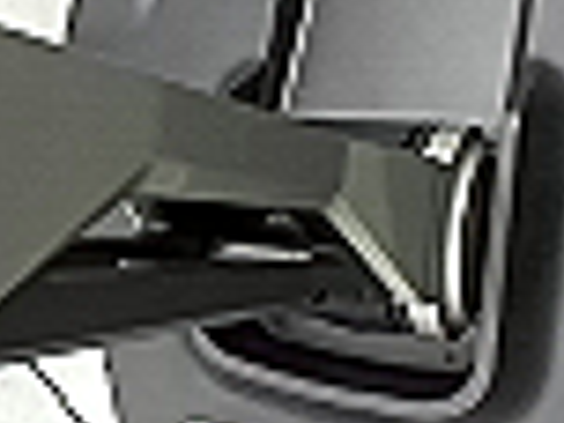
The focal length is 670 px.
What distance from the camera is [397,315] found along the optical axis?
0.346 meters

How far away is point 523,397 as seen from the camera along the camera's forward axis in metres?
0.372

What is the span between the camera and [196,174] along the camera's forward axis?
0.636ft

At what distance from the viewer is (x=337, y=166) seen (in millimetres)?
267

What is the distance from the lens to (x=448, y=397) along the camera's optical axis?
375mm

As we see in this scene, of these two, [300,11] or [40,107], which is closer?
[40,107]

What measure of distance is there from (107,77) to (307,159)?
10.1cm

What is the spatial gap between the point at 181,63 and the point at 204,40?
0.027 m

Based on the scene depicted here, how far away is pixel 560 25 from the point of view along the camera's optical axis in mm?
398

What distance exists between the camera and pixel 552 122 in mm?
388

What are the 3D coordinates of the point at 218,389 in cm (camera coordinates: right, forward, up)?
(-4.5, 49.5, -13.0)

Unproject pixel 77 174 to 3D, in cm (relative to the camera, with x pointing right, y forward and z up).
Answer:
(-4.6, 15.6, 0.8)

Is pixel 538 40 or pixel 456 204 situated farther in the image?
pixel 538 40

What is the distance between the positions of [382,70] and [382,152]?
22.8 centimetres

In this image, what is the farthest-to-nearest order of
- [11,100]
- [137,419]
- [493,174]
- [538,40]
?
[137,419]
[538,40]
[493,174]
[11,100]

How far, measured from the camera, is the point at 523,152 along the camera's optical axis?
0.392 m

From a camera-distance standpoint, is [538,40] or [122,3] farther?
[122,3]

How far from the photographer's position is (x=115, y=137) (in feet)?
0.540

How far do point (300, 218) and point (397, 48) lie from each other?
0.253 m

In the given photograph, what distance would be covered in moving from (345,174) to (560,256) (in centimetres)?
17.3

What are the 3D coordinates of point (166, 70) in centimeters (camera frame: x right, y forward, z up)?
(-9.5, 57.0, 11.8)

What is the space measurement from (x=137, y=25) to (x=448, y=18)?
0.902 ft

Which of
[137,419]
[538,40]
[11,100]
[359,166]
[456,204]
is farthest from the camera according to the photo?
[137,419]
